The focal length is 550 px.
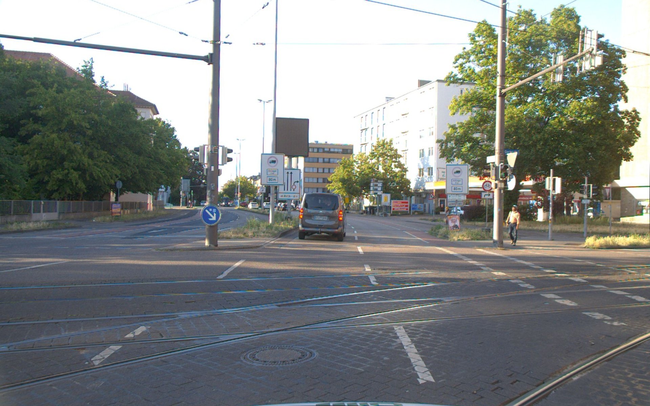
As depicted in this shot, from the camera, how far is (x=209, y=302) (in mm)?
8569

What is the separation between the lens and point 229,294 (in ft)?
31.6

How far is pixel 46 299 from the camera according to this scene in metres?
8.72

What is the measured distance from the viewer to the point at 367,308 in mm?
8391

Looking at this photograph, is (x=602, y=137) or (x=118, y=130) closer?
(x=602, y=137)

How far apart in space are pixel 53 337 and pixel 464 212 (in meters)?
45.8

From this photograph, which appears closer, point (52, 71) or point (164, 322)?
point (164, 322)

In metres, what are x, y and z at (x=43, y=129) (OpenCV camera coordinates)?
(-21.85, -5.09, 41.62)

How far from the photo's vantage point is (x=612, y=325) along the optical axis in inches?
289

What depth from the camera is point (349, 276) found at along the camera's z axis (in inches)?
486

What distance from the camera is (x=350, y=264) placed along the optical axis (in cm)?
1413

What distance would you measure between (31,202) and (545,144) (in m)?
33.1

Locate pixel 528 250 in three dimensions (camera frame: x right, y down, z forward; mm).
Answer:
(7947, 1936, 21921)

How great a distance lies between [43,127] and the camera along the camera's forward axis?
42209 mm

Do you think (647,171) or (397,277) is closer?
(397,277)

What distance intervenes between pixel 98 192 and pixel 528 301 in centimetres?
4523

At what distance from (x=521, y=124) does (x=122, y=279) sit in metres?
30.2

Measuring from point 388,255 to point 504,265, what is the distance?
3571 millimetres

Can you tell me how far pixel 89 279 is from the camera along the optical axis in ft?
35.5

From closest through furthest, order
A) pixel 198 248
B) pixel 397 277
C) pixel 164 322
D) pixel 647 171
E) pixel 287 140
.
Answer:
1. pixel 164 322
2. pixel 397 277
3. pixel 198 248
4. pixel 287 140
5. pixel 647 171

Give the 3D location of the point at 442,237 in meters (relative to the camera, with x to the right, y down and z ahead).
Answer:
(5.99, 1.93, 29.20)

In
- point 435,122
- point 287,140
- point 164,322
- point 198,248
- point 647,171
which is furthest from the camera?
point 435,122

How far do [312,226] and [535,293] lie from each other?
1226 centimetres
